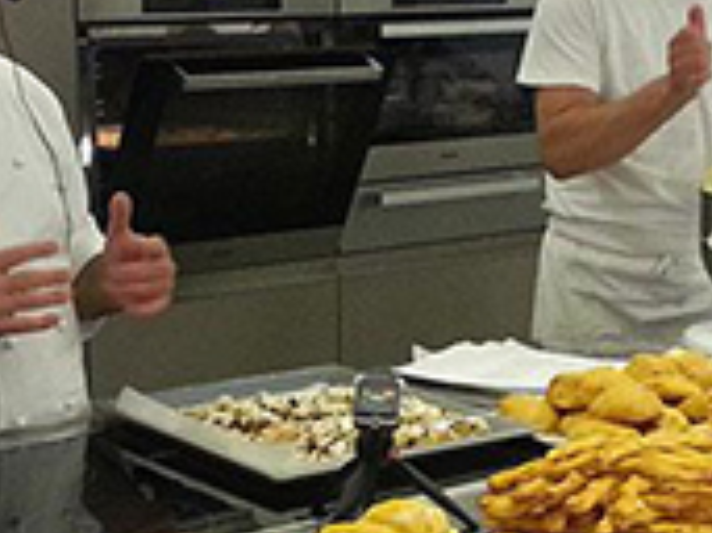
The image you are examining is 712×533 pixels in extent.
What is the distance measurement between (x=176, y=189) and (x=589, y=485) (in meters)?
2.39

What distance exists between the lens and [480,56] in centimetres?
456

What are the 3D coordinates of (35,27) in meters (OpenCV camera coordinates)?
(-0.67, -0.50, 3.76)

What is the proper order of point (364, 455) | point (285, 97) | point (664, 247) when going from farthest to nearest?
point (285, 97)
point (664, 247)
point (364, 455)

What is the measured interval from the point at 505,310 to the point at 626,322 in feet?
4.06

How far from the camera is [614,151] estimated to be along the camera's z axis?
315 cm

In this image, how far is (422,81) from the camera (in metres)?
4.47

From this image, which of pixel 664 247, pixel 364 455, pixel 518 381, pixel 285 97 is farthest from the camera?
pixel 285 97

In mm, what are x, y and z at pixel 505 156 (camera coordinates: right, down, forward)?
(394, -289, 4665)

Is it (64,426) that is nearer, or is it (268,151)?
(64,426)

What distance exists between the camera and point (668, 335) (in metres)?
3.07

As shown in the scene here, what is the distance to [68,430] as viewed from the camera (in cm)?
223

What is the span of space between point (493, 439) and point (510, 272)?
2.63m

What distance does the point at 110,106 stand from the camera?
3871 millimetres

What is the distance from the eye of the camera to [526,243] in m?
4.74

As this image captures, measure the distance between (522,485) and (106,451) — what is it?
23.7 inches

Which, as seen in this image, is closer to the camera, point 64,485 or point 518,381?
point 64,485

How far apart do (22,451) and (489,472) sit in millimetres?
554

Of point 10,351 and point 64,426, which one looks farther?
point 10,351

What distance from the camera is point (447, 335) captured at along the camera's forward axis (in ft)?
15.0

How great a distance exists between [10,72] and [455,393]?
3.18ft

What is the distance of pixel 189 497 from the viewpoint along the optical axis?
195 centimetres

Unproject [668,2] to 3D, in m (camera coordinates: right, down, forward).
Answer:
(0.61, -0.51, 3.44)
